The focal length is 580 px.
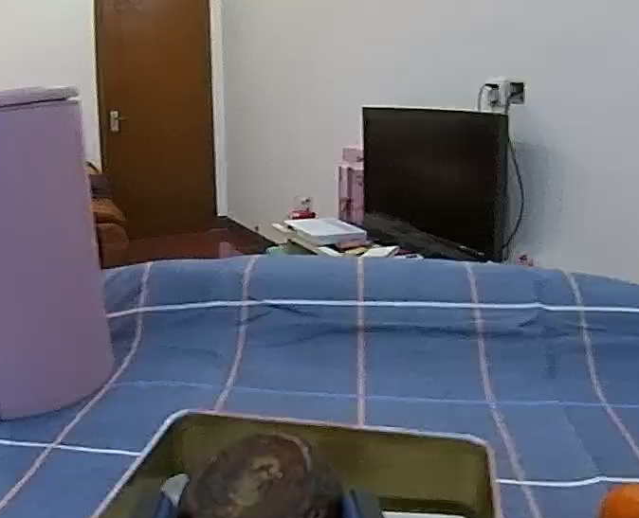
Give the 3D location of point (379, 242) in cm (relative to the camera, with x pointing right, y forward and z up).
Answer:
(22.4, 216.0, 6.3)

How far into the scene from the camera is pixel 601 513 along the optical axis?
0.232 metres

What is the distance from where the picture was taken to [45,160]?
0.334 metres

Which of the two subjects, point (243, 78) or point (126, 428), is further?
point (243, 78)

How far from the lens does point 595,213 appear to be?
147.4 centimetres

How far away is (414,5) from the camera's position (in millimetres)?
2095

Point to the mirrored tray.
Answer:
(483, 485)

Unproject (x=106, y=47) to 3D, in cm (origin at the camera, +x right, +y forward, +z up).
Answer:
(-150.8, 390.1, 162.0)

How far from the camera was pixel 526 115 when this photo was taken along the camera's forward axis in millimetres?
1673

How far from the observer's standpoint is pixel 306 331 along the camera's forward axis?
1.415ft

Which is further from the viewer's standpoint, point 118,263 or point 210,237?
point 210,237

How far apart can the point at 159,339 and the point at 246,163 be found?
3681mm

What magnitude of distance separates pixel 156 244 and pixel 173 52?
1.494m

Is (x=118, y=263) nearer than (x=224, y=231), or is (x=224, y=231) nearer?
(x=118, y=263)

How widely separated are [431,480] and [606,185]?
1.417 m

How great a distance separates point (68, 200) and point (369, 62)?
2283mm

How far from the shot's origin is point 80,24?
12.345 ft

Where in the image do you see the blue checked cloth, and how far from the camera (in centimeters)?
(368, 375), 39.7 centimeters

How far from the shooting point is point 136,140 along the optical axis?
4.154 meters
